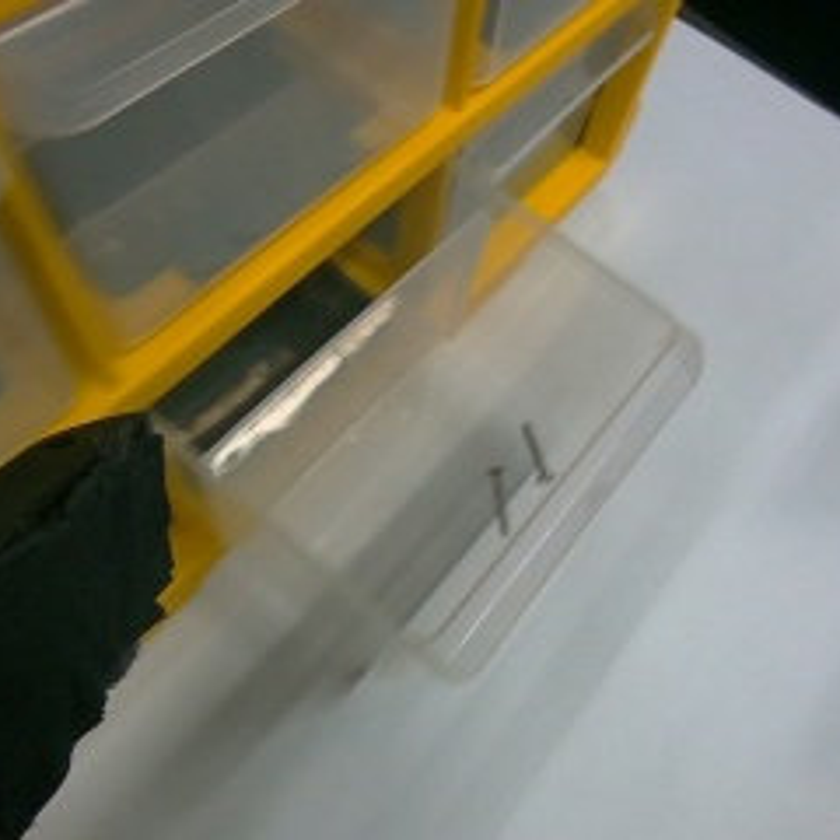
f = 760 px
Operator: If this photo were flipped horizontally, which side would the drawer at (204, 110) be on, right or left?
Robot: Right.
Operator: Assuming x increases rightward, does the drawer at (204, 110) have a smaller x-coordinate than the image's centre pixel?
Robot: Yes.
